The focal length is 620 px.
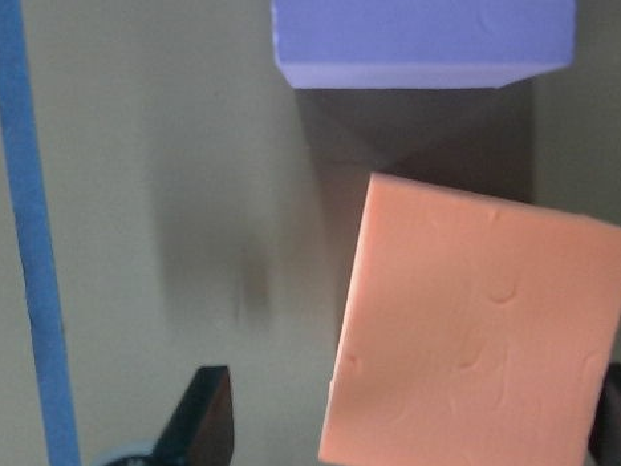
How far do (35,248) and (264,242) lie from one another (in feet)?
0.23

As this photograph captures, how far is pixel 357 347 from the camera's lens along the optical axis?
138 millimetres

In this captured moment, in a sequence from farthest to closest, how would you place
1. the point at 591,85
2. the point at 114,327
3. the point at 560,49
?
the point at 114,327
the point at 591,85
the point at 560,49

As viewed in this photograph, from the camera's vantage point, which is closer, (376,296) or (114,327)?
(376,296)

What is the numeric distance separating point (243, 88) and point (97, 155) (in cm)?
5.0

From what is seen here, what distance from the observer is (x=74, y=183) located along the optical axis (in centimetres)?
19.9

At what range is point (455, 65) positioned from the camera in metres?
0.13

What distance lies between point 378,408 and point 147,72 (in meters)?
0.12

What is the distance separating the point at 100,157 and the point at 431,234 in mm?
114

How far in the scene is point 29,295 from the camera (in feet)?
0.67

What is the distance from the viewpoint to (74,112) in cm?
19.6

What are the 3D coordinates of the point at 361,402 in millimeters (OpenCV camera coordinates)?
(12, 38, 139)

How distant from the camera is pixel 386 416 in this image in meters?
0.14

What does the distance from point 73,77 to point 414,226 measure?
12.1 cm

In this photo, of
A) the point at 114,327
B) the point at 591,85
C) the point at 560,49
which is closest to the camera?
the point at 560,49

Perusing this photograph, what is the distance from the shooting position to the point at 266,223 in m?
0.20

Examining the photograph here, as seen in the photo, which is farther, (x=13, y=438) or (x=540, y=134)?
(x=13, y=438)

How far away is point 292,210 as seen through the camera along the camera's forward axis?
0.648 feet

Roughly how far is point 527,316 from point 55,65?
6.11 inches

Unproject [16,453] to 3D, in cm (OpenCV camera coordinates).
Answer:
(-9.6, 7.2, 21.2)

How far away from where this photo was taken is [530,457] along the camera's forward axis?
136mm

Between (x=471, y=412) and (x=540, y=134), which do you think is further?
(x=540, y=134)

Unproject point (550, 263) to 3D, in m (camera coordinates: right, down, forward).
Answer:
(0.052, 0.007, 0.132)
